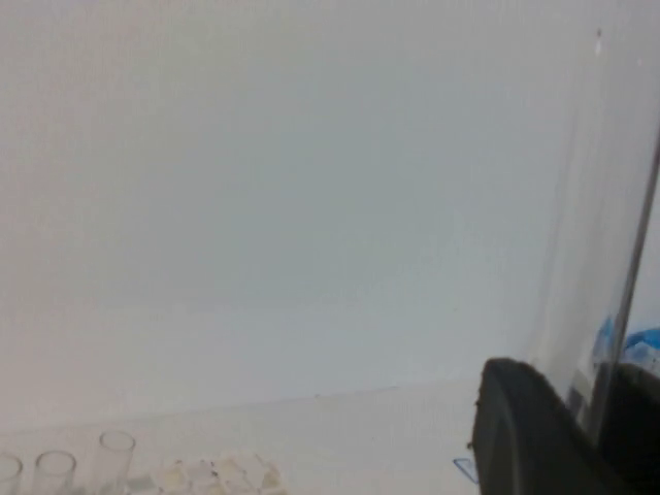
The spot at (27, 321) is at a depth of 18.4 in.
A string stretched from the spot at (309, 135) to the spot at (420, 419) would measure 12.2 in.
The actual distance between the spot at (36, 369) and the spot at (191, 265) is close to 5.5 in.
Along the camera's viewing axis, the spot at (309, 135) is 20.6 in out.
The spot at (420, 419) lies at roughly 25.0 in from the camera.
